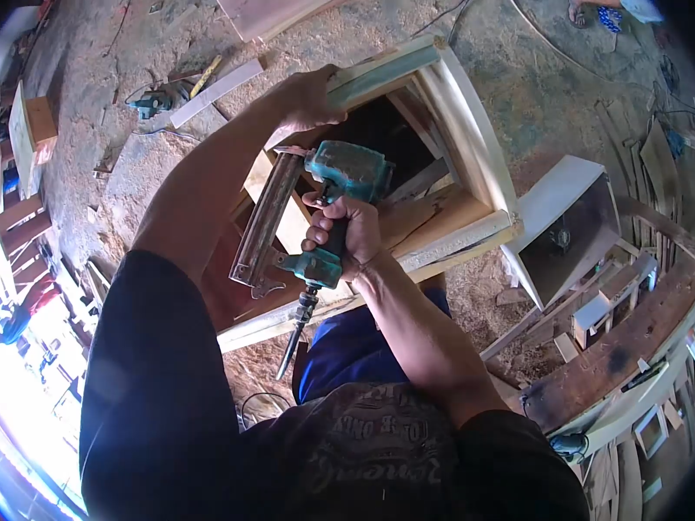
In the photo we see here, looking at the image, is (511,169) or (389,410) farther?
(511,169)

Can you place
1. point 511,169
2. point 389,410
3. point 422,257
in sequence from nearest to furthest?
point 389,410 < point 422,257 < point 511,169

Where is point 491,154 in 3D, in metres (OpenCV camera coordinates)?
(0.208, -0.152, 0.321)

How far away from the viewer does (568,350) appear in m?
0.76

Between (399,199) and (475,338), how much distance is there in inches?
40.41

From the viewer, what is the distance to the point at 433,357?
30.5 centimetres

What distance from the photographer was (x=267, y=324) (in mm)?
519

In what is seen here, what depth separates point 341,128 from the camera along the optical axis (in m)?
1.16

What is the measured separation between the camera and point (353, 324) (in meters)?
0.61

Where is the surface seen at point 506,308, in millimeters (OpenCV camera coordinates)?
(854, 254, 1225)

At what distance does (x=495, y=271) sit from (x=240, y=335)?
1140mm

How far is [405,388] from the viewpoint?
33.9 cm

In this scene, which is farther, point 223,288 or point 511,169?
point 511,169

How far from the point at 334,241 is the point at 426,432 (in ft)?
0.84

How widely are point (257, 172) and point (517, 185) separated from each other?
1.11 meters

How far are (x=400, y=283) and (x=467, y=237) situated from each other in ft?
0.49

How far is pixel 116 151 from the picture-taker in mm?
1128

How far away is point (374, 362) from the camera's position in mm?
526

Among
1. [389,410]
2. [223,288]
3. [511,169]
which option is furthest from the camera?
[511,169]

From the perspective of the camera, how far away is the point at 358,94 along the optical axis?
0.31m

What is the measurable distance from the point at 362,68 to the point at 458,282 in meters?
1.12

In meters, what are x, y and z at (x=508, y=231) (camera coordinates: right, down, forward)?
(0.261, -0.047, 0.371)

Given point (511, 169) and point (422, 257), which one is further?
point (511, 169)
